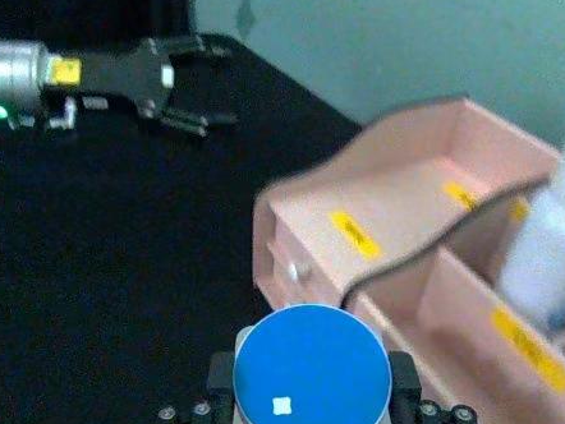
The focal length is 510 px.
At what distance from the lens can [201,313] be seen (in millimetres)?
388

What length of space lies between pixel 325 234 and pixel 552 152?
16.6 cm

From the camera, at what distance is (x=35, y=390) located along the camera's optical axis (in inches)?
12.94

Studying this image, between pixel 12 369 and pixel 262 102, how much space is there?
46.0 cm

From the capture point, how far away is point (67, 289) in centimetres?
40.0

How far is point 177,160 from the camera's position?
562 millimetres

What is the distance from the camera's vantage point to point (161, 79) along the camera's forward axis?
40.5 centimetres

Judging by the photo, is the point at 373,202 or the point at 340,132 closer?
the point at 373,202

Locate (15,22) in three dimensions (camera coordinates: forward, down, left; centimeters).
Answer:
(84.9, -32.1, 45.0)

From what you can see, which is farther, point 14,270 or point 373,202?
point 14,270

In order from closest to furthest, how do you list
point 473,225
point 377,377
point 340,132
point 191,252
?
1. point 377,377
2. point 473,225
3. point 191,252
4. point 340,132

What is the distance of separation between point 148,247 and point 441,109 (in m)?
0.272

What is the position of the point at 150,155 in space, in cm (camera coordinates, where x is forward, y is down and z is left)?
(56.6, -6.4, 14.8)

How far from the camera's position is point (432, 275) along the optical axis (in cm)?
31.0

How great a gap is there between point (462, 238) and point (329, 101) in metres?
0.436

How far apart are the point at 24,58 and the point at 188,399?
0.275 metres

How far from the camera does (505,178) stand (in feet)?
1.248

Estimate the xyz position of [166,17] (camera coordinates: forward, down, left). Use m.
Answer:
(0.981, -0.381, 0.226)

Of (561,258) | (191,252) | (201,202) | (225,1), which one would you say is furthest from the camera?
(225,1)

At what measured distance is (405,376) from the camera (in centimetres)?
14.8

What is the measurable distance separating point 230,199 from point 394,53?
0.831ft

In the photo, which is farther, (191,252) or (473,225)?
(191,252)

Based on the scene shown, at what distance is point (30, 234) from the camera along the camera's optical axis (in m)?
0.450
